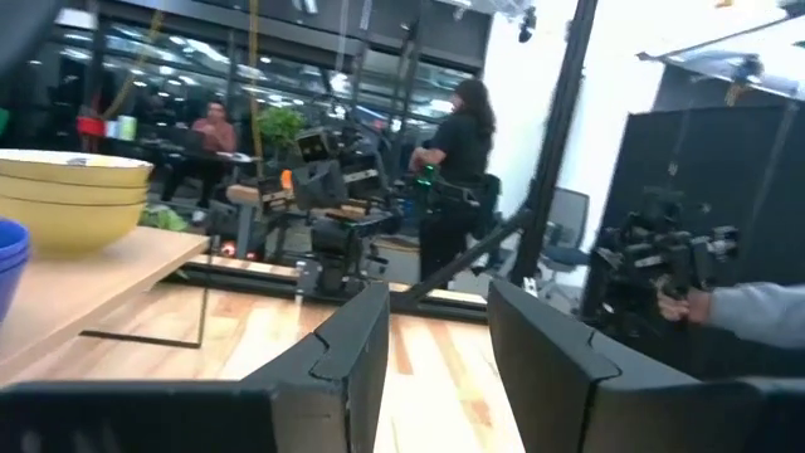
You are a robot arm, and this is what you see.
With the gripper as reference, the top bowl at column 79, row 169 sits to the left.
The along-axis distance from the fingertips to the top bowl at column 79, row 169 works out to 23 centimetres.
